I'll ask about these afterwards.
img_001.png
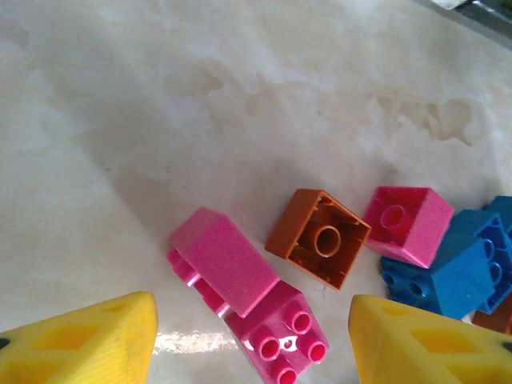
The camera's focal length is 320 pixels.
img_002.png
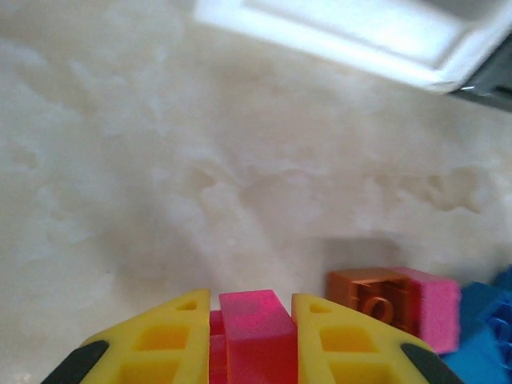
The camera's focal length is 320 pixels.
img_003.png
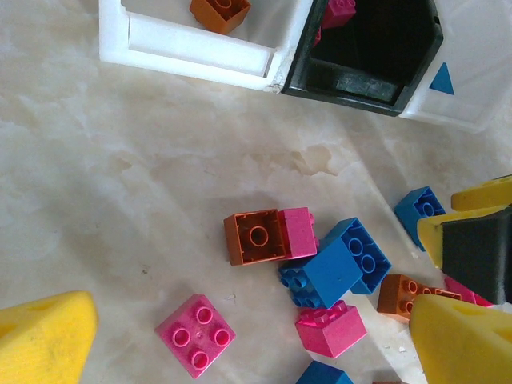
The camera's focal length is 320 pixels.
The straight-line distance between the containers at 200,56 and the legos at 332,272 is 16 centimeters.
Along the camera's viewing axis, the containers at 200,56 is 20 centimeters out.
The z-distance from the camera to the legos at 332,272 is 20 centimeters.
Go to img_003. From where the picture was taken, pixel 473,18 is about 33 centimeters away.
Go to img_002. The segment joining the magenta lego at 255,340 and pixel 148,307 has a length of 8 centimeters.
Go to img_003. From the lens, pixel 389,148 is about 30 centimeters away.
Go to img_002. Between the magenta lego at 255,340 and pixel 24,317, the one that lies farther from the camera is pixel 24,317.
